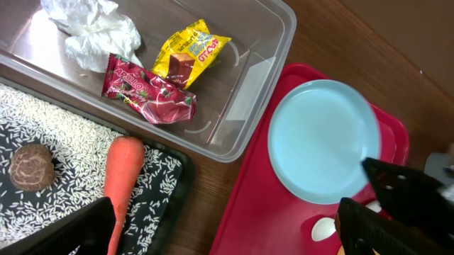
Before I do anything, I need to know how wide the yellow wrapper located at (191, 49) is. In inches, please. 2.1 inches
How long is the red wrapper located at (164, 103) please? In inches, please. 4.2 inches
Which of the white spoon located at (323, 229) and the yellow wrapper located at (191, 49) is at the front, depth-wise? the yellow wrapper
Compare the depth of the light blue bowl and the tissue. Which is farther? the light blue bowl
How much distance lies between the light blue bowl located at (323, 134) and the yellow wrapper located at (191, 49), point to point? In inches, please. 9.7 inches
